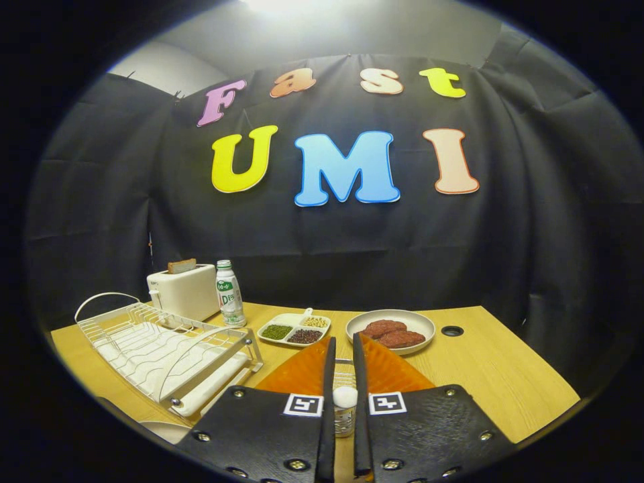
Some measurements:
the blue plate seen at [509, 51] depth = not in this picture
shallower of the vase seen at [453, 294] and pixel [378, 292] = not in frame
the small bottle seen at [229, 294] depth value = 48.6 centimeters
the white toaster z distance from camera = 45.7 centimeters
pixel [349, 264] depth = 69.7 centimeters
